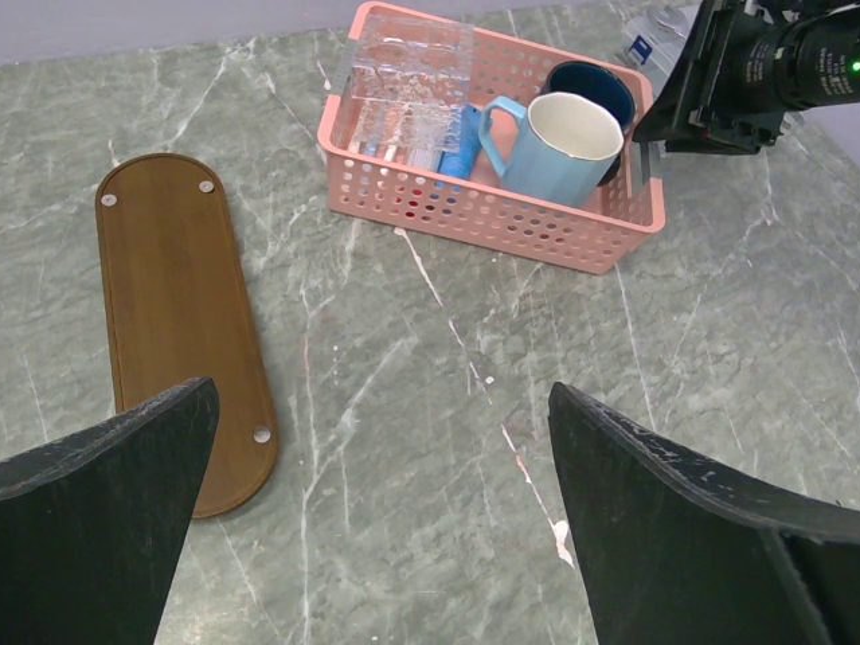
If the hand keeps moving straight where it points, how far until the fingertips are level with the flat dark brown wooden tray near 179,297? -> approximately 20.8 cm
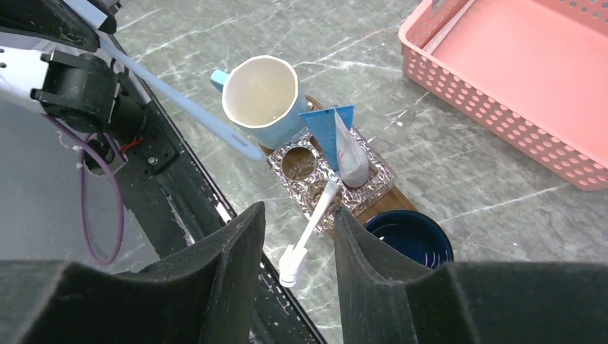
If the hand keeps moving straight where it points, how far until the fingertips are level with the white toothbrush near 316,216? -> approximately 7.7 cm
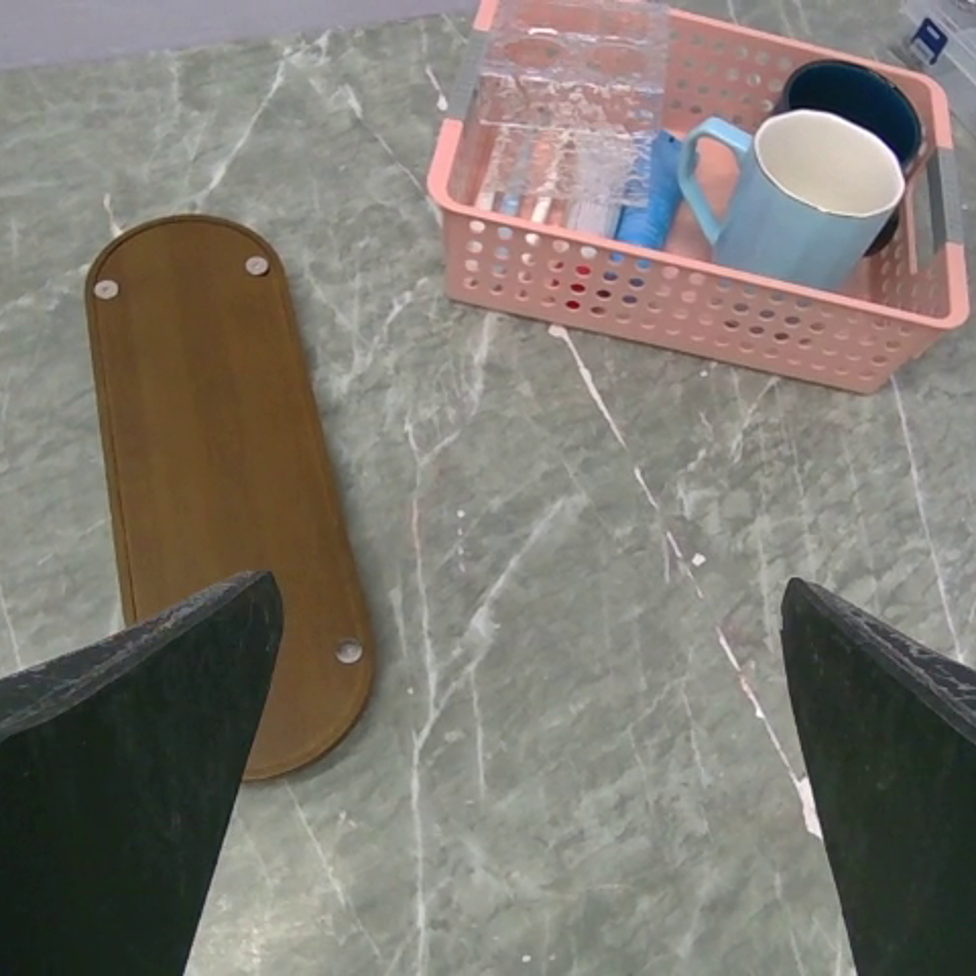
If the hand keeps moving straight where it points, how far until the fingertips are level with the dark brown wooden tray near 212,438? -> approximately 20.7 cm
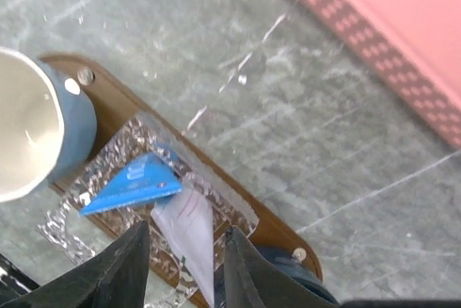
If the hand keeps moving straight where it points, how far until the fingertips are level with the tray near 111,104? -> approximately 17.0 cm
